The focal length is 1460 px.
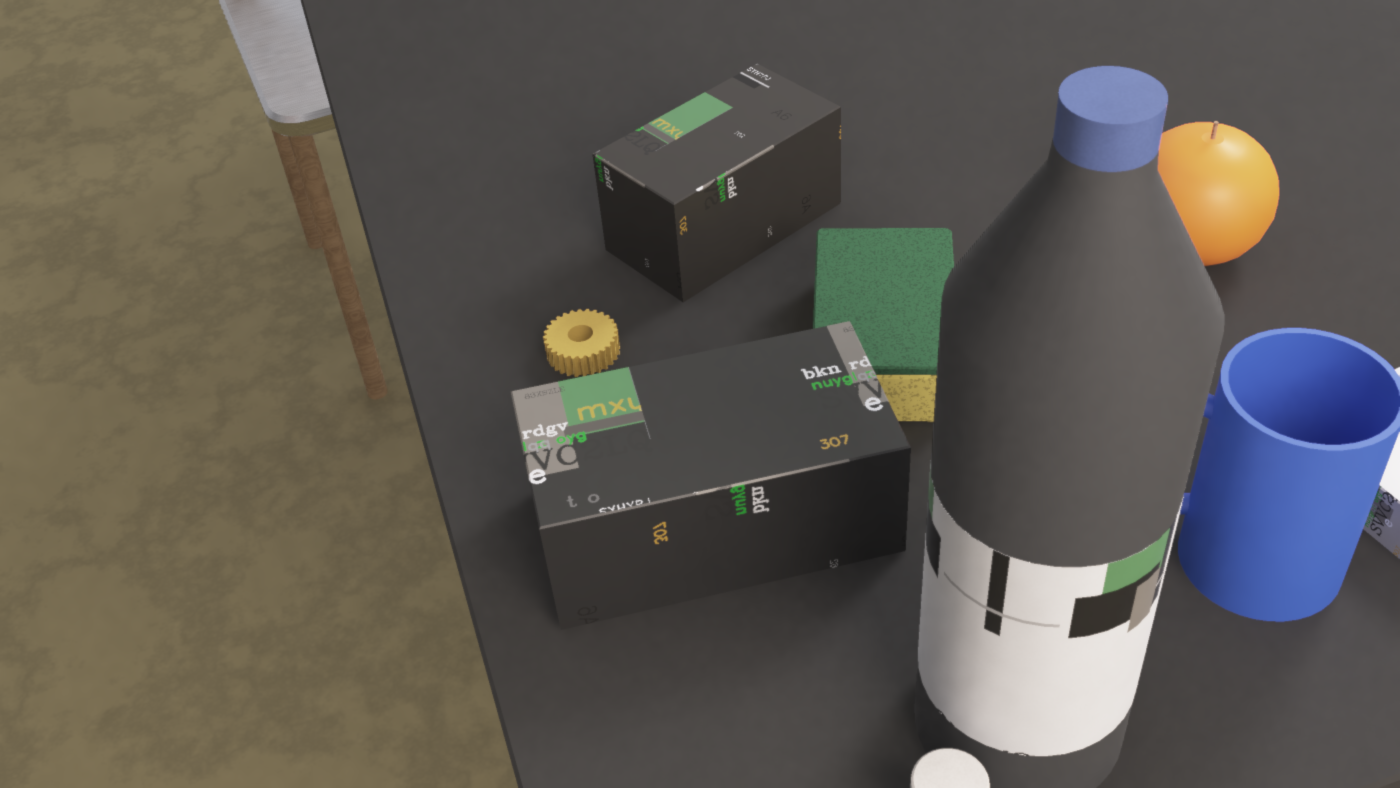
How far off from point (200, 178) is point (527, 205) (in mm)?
1708

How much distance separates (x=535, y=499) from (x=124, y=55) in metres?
2.45

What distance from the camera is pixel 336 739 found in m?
1.63

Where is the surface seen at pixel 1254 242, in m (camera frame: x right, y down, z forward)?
(0.306, -0.084, 0.805)

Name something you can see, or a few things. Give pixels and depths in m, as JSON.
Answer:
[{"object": "box", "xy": [719, 180], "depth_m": 0.807}, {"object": "gear", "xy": [581, 342], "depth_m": 0.800}]

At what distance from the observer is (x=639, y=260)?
2.798 feet

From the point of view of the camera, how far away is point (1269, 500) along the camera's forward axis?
607mm

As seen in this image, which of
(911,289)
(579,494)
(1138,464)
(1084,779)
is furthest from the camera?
(911,289)

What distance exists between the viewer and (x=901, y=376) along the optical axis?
2.417 ft

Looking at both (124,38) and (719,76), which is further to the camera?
(124,38)

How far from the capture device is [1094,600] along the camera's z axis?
0.50 meters

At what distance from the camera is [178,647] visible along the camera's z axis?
173.5cm

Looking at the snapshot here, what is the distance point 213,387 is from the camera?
206.4cm

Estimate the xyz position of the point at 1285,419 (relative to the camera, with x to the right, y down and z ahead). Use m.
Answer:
(0.266, 0.012, 0.663)

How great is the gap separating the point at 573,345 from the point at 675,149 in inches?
5.05

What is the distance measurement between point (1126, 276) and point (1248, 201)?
40.3 centimetres

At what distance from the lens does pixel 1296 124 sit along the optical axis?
36.51 inches

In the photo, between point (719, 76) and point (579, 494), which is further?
point (719, 76)
